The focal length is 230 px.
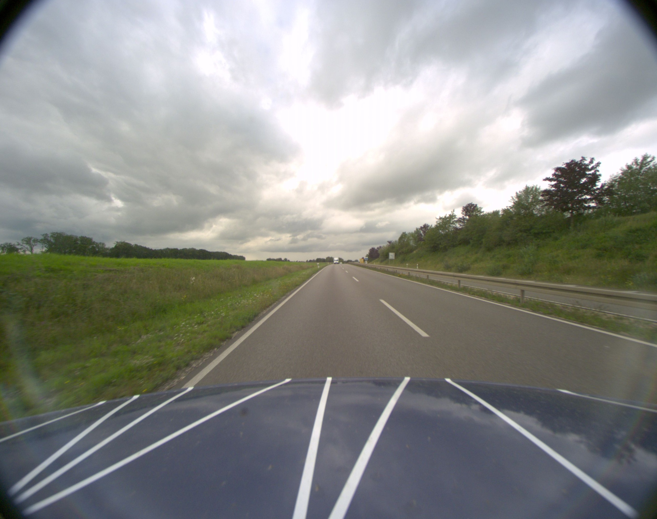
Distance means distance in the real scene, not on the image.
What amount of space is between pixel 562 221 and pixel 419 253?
130 feet

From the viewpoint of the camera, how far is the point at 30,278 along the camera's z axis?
20.1 feet

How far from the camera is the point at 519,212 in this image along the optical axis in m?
32.1

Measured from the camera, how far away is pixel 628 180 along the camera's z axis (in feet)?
84.3

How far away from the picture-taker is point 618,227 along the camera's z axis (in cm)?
2127

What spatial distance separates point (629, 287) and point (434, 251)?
3953cm

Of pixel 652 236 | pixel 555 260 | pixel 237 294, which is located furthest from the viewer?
pixel 555 260

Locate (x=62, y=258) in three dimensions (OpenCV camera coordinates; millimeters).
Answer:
(-9347, -117, 8058)

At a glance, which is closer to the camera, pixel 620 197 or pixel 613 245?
pixel 613 245

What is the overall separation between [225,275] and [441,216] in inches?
2046

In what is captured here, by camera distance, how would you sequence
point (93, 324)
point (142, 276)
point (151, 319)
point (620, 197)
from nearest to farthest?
point (93, 324), point (151, 319), point (142, 276), point (620, 197)

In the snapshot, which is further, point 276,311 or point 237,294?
point 237,294

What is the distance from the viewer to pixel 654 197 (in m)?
22.9

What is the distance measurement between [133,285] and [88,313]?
2.29m

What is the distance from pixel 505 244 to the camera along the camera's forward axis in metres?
30.9

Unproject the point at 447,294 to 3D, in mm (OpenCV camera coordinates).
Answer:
(5253, 1428, 10304)

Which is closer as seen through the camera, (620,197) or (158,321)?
(158,321)

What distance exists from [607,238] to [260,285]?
1167 inches

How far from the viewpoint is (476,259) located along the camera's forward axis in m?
34.4

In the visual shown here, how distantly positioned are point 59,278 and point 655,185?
148 feet

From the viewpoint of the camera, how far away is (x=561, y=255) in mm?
22514

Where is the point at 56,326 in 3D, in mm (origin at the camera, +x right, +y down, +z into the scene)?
(-6162, 1444, 5203)

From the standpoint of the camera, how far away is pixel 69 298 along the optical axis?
5.79 metres
